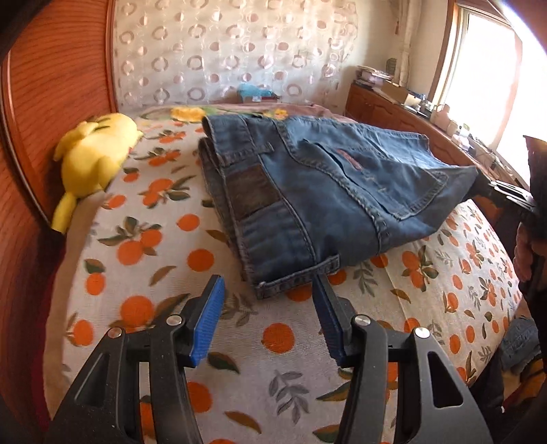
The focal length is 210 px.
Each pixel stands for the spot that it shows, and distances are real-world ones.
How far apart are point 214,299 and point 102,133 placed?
63.1cm

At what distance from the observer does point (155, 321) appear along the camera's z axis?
0.371 ft

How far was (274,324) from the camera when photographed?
0.126m

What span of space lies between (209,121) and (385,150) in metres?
0.292

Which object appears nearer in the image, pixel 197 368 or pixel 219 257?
pixel 197 368

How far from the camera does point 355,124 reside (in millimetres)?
314

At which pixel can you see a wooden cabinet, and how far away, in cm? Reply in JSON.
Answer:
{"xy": [393, 113], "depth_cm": 133.6}

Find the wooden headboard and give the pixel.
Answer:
[51,102]

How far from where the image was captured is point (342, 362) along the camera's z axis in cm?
6.2

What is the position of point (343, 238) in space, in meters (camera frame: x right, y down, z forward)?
(0.049, 0.006, 0.131)

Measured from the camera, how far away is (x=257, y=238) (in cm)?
14.1

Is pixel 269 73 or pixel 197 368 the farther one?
pixel 269 73

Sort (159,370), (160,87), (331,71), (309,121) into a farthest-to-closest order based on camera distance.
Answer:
(331,71) > (160,87) > (309,121) > (159,370)

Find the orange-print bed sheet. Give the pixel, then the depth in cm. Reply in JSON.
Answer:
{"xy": [154, 239], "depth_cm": 15.5}

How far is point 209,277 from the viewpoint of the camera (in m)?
0.142

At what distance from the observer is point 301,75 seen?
1.575 m

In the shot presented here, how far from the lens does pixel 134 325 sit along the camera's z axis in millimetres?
107

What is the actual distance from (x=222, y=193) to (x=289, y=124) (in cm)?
12.6

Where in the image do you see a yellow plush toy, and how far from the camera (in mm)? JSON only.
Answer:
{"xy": [92, 161], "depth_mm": 369}

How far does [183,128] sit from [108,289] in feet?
0.910

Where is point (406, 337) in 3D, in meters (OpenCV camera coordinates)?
(0.057, 0.044, 0.065)
